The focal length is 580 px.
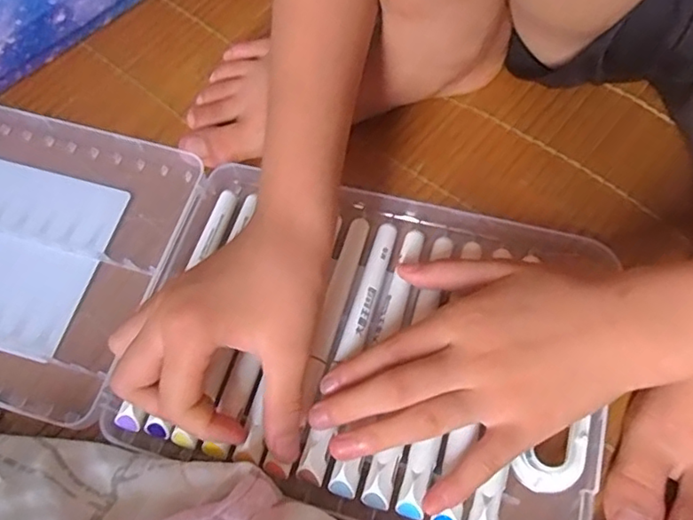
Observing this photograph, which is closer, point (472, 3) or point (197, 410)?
point (197, 410)

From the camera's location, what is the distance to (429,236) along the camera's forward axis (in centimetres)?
30.5

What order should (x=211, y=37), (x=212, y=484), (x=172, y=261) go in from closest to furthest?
1. (x=212, y=484)
2. (x=172, y=261)
3. (x=211, y=37)

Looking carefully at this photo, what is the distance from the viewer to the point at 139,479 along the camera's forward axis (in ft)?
0.77

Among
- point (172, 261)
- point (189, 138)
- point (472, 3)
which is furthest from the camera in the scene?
point (189, 138)

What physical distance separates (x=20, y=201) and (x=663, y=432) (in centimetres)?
34.4

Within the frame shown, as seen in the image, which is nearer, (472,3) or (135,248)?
(472,3)

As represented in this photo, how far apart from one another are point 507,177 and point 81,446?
0.838ft

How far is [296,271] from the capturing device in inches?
9.03

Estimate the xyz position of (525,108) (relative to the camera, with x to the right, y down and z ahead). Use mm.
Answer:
(105, -88, 350)

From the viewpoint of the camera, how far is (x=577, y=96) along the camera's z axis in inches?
13.80

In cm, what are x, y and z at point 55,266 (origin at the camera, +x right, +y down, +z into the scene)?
(-15.7, 0.4, 30.4)

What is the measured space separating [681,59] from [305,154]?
17.8cm

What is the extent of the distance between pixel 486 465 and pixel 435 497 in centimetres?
2.4

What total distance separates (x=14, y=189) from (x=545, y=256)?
0.964ft

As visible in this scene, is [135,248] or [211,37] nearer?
[135,248]

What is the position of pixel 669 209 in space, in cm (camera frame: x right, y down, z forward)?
(17.3, -2.6, 31.9)

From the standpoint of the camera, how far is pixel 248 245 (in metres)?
0.23

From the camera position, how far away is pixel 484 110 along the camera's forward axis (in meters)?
0.35

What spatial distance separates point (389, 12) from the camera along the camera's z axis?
26.7 centimetres

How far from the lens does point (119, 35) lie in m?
0.38

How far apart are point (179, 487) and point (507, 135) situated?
10.09 inches

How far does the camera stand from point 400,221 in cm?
31.0
